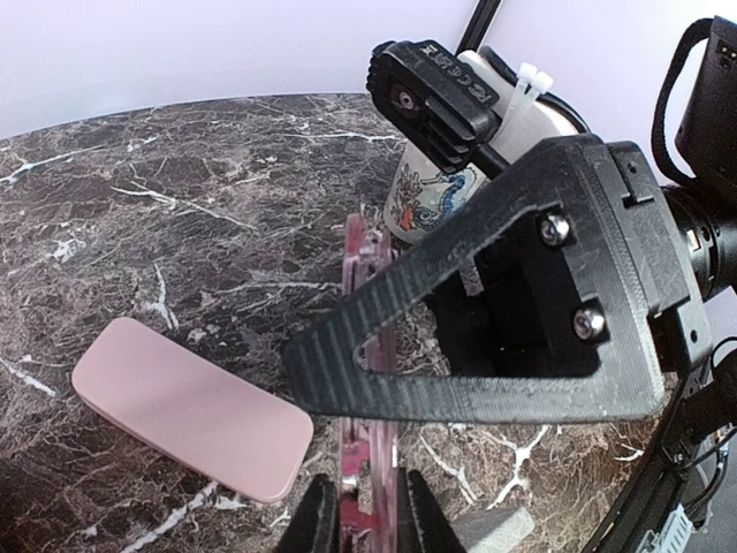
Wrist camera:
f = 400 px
Along the viewing direction, how far away is pixel (96, 332)?
26.1cm

If I'm looking through this camera, how far away is pixel (261, 474)?
21.4cm

is pixel (114, 370) nearer to camera compared to pixel (675, 230)
(yes/no)
no

How far off is pixel (24, 289) from whoever took this picture?
25.7cm

